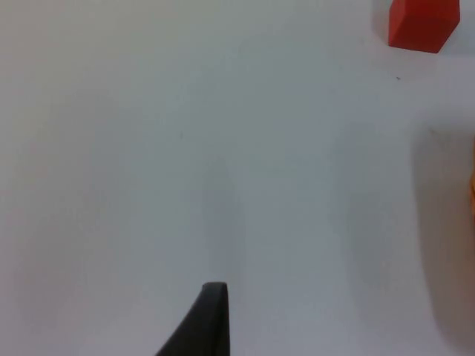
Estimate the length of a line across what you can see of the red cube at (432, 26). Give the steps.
Physical span ≈ 5.9 cm
Edge pixels: (390, 26), (456, 26)
Span in pixels = 456 − 390 = 66 px
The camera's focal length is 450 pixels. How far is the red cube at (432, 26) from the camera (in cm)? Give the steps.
Depth = focal length × physical span / span in pixels = 450 × 5.9 / 66 = 40.2 cm
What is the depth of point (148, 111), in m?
0.42
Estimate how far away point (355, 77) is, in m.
0.44
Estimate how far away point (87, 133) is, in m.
0.41
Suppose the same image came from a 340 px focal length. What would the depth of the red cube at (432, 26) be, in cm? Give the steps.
Depth = focal length × physical span / span in pixels = 340 × 5.9 / 66 = 30.4 cm
